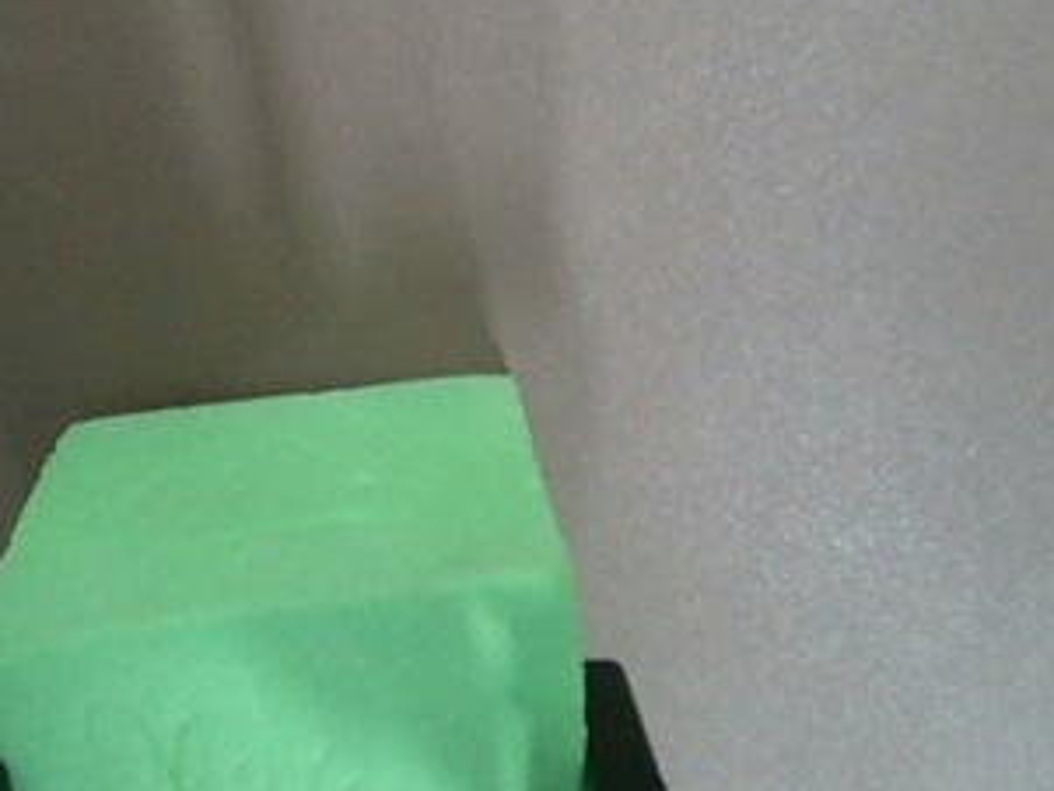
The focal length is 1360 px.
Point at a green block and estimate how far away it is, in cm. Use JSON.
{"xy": [264, 666], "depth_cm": 12.2}
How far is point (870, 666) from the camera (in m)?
0.19
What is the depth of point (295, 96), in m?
0.17
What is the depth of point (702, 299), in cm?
17.5
